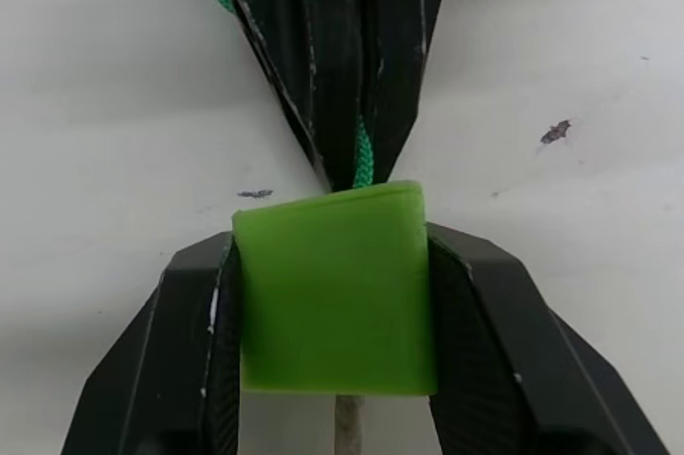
- would the light green block be more than 10 mm across
- yes
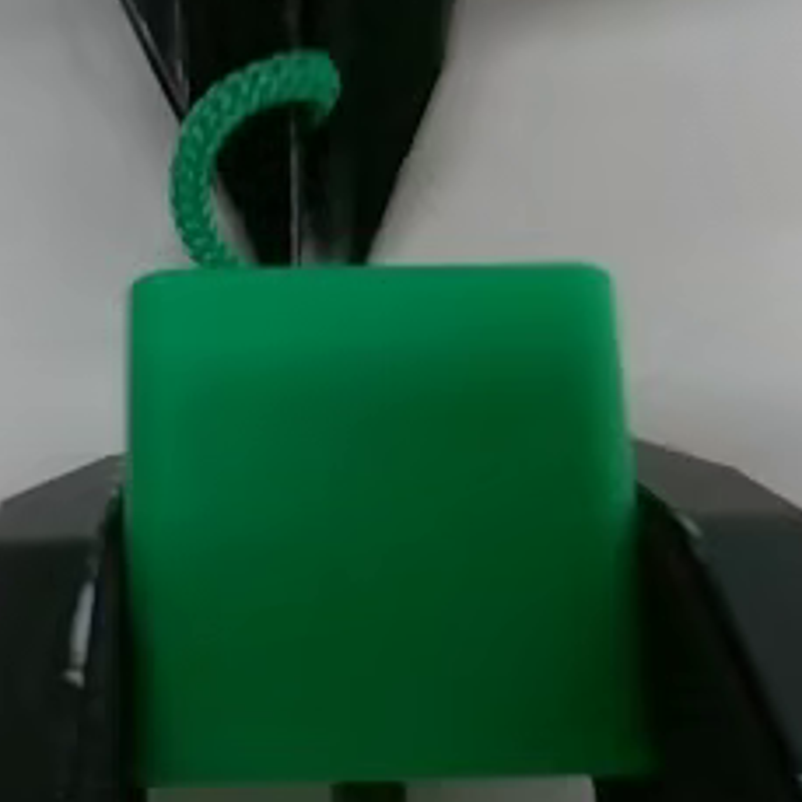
- would the dark green block be more than 40 mm across
- no
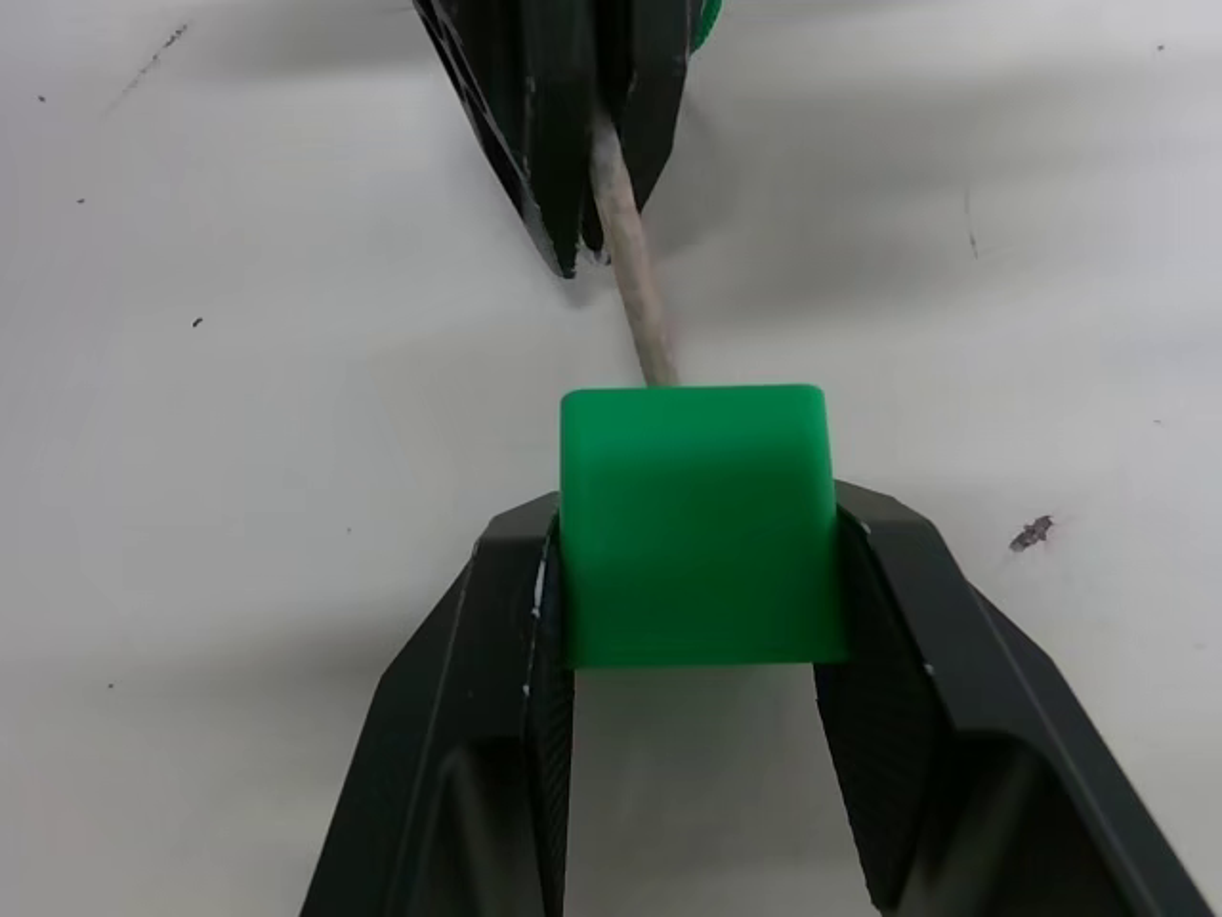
- would the green block be more than 50 mm across
- no
